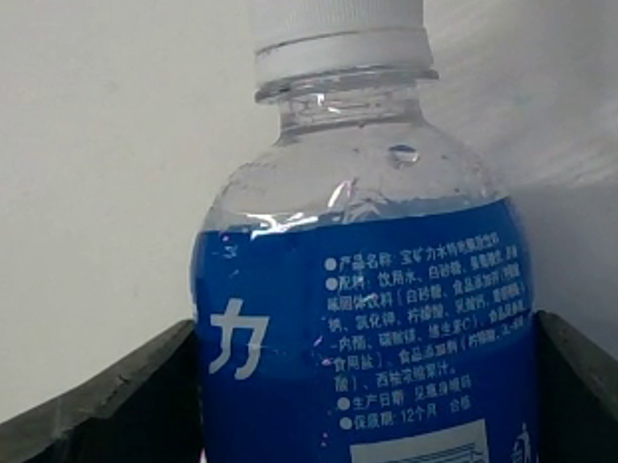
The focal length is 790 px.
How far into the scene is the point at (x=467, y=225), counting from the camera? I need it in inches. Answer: 4.7in
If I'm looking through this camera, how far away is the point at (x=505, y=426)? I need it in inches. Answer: 4.7in
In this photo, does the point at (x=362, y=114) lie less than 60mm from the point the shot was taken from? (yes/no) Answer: no
